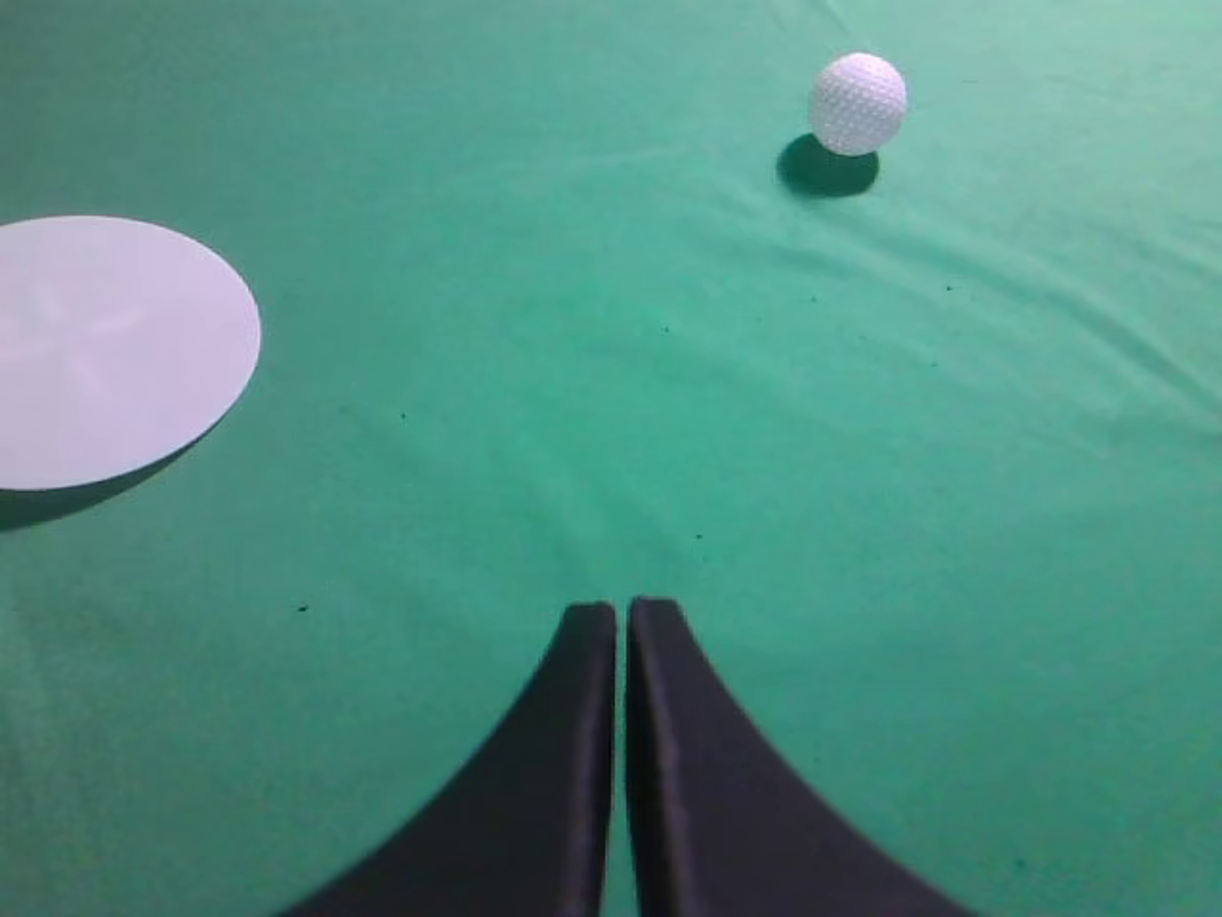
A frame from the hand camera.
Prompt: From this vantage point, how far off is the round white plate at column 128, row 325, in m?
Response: 0.320 metres

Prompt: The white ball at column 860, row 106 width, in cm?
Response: 3.7 centimetres

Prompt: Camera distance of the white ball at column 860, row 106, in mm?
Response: 378 millimetres

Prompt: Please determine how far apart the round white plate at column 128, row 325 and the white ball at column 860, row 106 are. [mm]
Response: 285 millimetres

